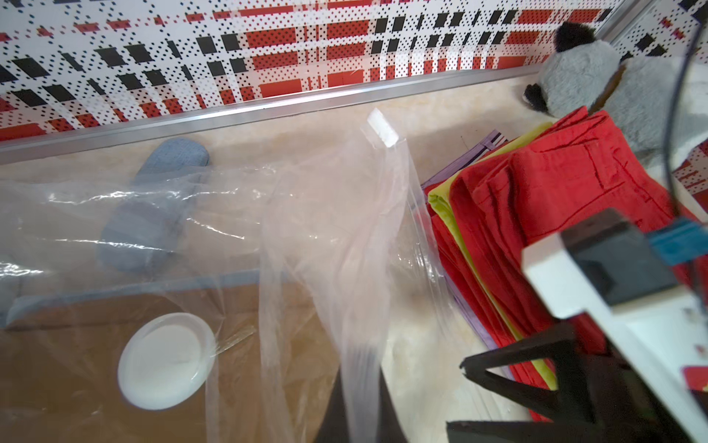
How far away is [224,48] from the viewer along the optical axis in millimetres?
346

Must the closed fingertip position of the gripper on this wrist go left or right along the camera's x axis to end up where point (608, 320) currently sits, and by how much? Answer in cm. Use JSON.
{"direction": "right", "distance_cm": 11.1}

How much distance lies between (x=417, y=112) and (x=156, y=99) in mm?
410

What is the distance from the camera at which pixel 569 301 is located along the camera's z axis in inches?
4.56

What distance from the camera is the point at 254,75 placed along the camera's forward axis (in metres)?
0.40

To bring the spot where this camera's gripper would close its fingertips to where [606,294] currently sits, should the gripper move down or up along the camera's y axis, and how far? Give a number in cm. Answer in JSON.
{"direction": "up", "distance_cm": 2.0}

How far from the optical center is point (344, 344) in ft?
0.31

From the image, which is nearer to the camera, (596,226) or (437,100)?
(596,226)

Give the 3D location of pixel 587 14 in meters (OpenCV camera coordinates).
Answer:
(0.453, -0.375, 0.483)

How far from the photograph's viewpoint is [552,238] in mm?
129

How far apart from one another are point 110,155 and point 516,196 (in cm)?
49.9

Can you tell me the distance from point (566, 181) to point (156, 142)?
0.51m

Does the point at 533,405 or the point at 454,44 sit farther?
the point at 454,44

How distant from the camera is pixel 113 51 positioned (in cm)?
30.5

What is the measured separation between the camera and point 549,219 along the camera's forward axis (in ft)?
0.74

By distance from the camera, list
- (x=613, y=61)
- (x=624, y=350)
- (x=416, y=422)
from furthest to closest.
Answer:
(x=613, y=61) > (x=416, y=422) > (x=624, y=350)

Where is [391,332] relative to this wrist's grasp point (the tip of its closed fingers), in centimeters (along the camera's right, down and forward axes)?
(4.0, 7.1, 18.9)

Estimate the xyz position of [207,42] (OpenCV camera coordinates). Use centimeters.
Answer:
(-20.0, -22.3, 33.3)

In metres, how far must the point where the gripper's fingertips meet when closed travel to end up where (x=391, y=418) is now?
0.03

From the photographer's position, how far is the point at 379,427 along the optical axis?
0.198ft

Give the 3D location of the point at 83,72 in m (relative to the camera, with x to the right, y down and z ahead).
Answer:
(-0.345, -0.174, 0.312)

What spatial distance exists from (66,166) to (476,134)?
0.59 metres

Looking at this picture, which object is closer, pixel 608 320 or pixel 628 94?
pixel 608 320

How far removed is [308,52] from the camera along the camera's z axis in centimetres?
39.2

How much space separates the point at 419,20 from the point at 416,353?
0.47 metres

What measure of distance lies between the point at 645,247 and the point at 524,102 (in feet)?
1.53

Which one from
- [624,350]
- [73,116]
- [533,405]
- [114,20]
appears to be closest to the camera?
[624,350]
